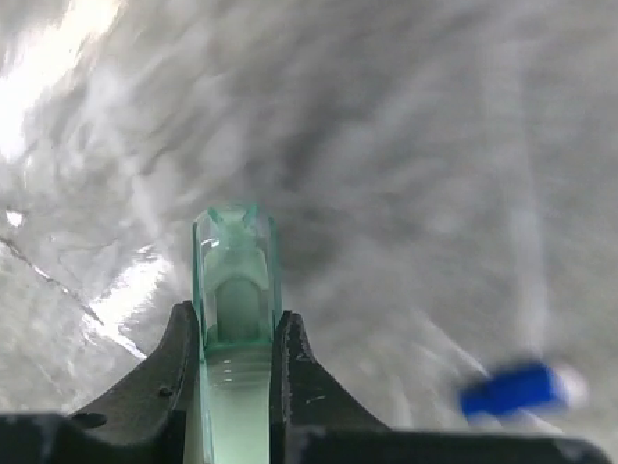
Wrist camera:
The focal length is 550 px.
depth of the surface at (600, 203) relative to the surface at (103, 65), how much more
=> 3.7 cm
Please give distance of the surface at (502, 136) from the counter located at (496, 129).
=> 0.3 cm
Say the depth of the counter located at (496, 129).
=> 15.8 cm
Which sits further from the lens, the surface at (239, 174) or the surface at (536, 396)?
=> the surface at (536, 396)
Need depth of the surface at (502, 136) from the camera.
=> 15.9 cm
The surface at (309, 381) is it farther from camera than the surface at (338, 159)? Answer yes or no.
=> no
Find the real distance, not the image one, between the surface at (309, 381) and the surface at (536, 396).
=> 12.4 cm
